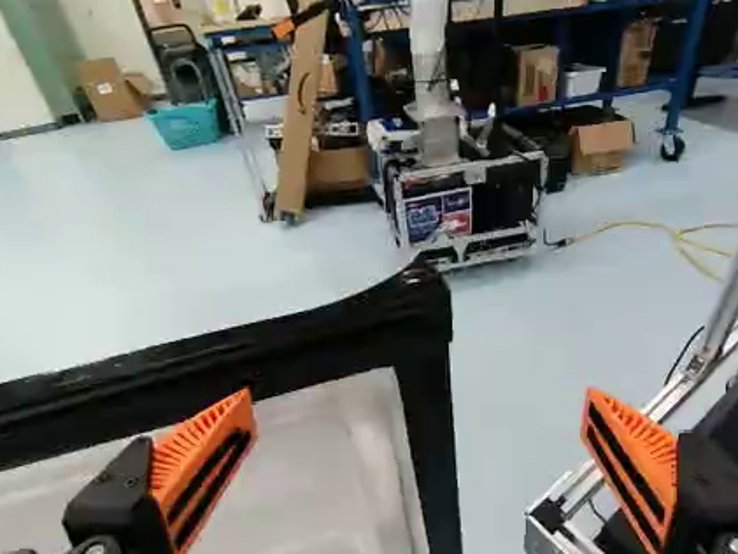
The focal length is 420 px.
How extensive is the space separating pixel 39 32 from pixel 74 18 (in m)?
0.502

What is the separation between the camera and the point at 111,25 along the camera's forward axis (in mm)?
5857

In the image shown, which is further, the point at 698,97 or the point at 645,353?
the point at 698,97

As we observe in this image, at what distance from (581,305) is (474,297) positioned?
0.378 metres

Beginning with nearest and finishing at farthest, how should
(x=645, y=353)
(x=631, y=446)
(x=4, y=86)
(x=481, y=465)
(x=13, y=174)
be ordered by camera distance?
(x=631, y=446) < (x=481, y=465) < (x=645, y=353) < (x=13, y=174) < (x=4, y=86)

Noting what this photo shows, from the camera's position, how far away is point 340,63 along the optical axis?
8.840 ft

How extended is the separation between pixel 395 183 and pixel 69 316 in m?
1.491

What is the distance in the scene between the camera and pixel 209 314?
1726 millimetres

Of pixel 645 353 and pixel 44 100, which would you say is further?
pixel 44 100

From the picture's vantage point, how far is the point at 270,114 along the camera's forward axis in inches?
182.84

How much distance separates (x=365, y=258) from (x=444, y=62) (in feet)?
2.737

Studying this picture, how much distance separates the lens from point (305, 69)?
2.087 m

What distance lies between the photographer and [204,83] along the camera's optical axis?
14.272 ft

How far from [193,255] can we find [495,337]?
62.21 inches

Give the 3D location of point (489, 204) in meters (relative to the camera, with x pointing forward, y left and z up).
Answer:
(1.540, -0.452, 0.268)

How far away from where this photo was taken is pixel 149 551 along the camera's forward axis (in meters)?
0.116

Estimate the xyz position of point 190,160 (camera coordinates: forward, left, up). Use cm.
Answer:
(378.6, 148.2, 96.6)

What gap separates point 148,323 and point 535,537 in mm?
1726

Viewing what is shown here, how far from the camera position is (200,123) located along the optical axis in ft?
13.600

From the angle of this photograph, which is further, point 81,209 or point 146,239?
point 81,209

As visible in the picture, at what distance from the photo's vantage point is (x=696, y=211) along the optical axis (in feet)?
5.919

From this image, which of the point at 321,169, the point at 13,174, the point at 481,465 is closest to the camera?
the point at 481,465

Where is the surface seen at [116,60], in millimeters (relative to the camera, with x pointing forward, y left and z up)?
(6019, 3254, 2800)
